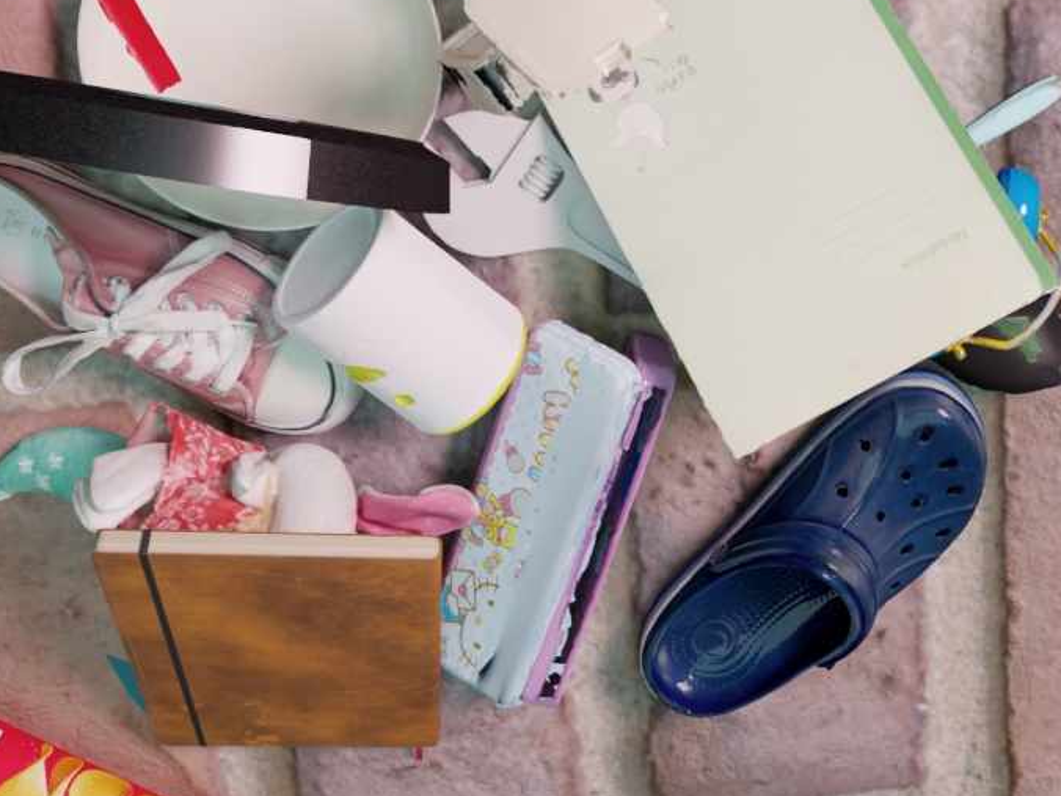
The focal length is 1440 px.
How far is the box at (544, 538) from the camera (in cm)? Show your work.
Edges: (635, 335), (495, 705)
True span across the view ≈ 21.7 cm
Span in the image = sqrt((635 - 495)^2 + (705 - 335)^2) = 396 px
Distance from the camera = focal length * true span / span in the image = 1440 * 21.7 / 396 = 78.9 cm
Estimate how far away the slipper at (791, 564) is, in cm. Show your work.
Edges: (968, 394), (674, 712)
True span across the view ≈ 24.4 cm
Span in the image = sqrt((968 - 674)^2 + (712 - 394)^2) = 433 px
Distance from the camera = focal length * true span / span in the image = 1440 * 24.4 / 433 = 81.1 cm
